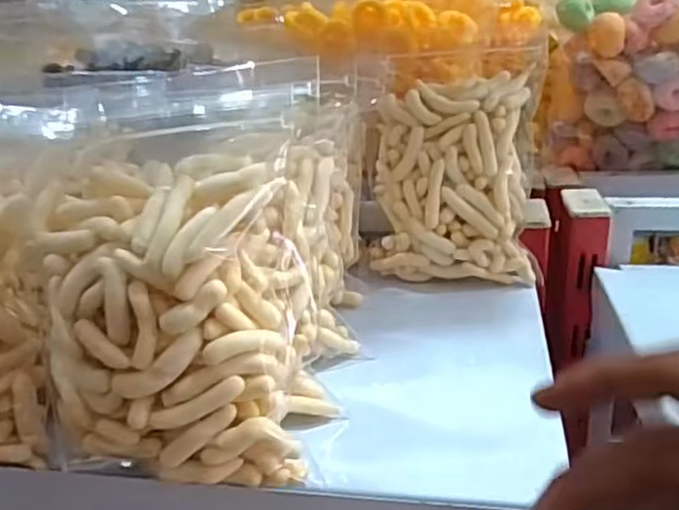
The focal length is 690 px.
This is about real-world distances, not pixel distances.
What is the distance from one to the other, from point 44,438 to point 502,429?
22.7 centimetres

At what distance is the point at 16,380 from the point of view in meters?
0.331

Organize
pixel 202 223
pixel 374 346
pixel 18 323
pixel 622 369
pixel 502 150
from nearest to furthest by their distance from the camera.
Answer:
1. pixel 622 369
2. pixel 202 223
3. pixel 18 323
4. pixel 374 346
5. pixel 502 150

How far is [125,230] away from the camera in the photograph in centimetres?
29.3

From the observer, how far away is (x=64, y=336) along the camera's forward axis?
0.982ft

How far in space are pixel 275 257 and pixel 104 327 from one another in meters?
0.089

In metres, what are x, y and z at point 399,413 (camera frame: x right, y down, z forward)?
(0.032, 0.084, 0.368)

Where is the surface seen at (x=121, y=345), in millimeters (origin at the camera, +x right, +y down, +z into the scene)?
(-92, 38, 290)

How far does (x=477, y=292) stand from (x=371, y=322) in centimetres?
9.4

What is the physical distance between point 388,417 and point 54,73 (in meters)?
0.338

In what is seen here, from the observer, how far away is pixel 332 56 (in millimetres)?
554

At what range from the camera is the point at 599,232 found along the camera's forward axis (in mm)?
525

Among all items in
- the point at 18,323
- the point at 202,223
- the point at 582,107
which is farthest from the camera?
the point at 582,107

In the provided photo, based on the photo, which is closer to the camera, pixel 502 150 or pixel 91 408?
pixel 91 408

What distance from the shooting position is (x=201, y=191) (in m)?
0.304

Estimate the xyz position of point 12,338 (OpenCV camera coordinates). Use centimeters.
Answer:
(-15.6, 4.0, 33.0)

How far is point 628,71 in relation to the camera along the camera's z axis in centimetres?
56.1

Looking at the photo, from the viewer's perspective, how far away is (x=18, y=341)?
333mm

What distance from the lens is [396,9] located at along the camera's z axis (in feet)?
1.817

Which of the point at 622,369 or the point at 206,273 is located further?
the point at 206,273

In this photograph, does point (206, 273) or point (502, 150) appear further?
point (502, 150)

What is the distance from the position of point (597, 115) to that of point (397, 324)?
0.285 metres

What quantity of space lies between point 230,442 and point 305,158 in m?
0.174
